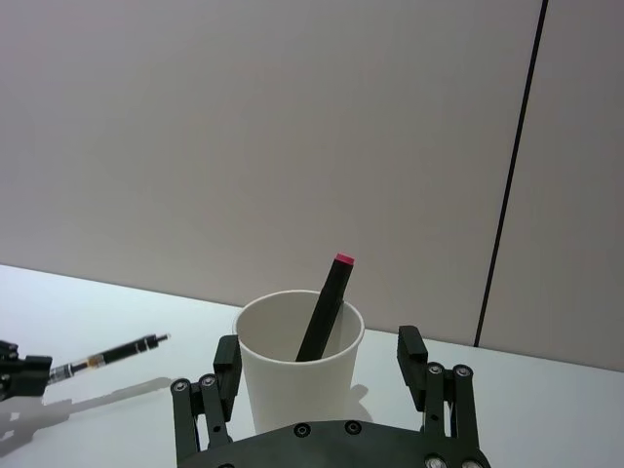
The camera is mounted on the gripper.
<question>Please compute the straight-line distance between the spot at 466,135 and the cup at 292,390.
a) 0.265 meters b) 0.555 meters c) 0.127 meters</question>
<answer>a</answer>
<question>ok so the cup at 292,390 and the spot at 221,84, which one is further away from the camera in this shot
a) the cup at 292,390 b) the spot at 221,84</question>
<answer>b</answer>
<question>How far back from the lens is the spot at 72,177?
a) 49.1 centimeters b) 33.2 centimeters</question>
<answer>a</answer>
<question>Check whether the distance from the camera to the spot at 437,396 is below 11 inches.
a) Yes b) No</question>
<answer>a</answer>
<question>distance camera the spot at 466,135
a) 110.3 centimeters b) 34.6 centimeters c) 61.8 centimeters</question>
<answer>b</answer>
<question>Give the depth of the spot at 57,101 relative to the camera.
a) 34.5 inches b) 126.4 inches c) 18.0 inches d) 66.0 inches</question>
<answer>c</answer>
